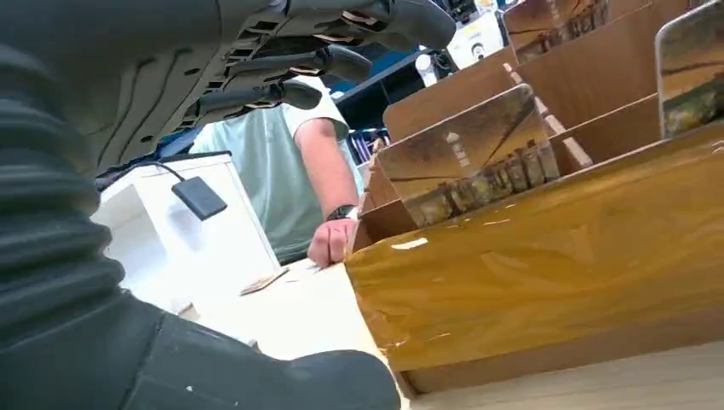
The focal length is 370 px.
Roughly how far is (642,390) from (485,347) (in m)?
0.050

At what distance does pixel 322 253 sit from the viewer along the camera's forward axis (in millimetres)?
575

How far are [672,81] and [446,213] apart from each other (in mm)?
76

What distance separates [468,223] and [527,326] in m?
0.045

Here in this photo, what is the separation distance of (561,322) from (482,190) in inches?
2.21

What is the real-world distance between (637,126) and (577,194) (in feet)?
0.152

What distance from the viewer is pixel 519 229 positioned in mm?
128

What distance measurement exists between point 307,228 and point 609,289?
925 millimetres

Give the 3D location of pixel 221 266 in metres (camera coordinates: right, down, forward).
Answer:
(-0.259, 0.098, 0.637)

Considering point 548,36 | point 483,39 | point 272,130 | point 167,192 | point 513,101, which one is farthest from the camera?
point 483,39

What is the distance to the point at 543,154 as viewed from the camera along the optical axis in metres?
0.120

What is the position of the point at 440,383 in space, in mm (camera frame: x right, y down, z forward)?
(30, 74, 157)

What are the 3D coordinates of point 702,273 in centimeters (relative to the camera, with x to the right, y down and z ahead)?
(10.6, 2.0, 11.6)

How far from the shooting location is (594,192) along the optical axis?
0.390 feet

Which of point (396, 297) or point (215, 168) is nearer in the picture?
point (396, 297)

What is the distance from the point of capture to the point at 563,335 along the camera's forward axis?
0.134 metres

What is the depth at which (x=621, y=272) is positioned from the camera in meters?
0.123

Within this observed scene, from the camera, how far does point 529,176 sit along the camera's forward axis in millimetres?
125

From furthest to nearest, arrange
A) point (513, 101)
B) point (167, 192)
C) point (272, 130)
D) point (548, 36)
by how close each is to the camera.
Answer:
1. point (272, 130)
2. point (167, 192)
3. point (548, 36)
4. point (513, 101)

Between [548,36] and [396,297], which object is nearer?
[396,297]

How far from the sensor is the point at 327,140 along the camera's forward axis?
772 mm

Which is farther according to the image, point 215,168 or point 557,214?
point 215,168

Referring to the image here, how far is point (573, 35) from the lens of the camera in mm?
218
